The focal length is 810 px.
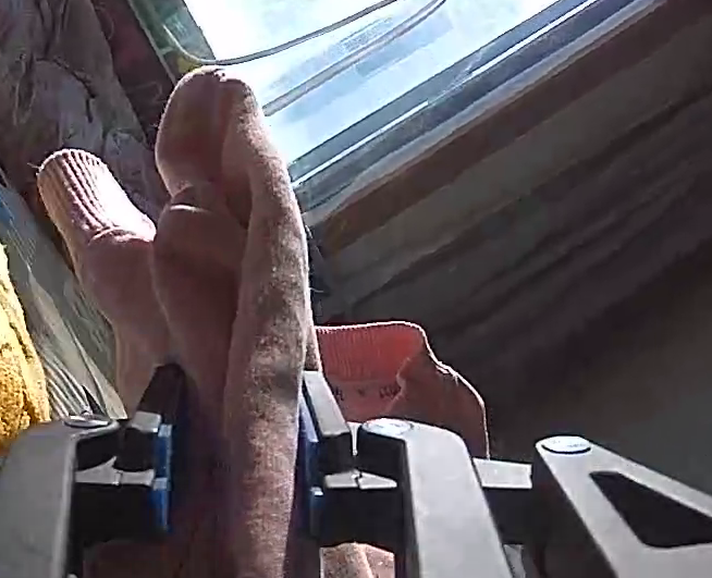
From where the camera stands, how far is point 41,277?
1048mm

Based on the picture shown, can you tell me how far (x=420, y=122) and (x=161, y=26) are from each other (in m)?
0.702

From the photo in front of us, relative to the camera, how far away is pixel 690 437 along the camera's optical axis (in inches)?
76.09

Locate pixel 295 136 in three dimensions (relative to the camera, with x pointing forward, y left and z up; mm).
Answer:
(1860, 138, 353)

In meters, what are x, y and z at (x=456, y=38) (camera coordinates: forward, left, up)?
(1.941, -0.260, 0.612)

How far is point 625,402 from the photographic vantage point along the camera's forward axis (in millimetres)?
2115

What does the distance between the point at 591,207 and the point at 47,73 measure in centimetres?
141.1

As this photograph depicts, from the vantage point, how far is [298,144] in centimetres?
188.3

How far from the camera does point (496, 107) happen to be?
1.945 m

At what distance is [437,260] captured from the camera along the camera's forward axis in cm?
198.7

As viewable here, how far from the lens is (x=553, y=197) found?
202.7 centimetres

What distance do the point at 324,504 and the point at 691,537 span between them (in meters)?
0.051

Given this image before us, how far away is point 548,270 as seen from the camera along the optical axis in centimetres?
210.6

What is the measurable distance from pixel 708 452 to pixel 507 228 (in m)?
0.773

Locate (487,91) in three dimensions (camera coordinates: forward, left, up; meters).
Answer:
(1.983, -0.336, 0.486)

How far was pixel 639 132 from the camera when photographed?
2.074m
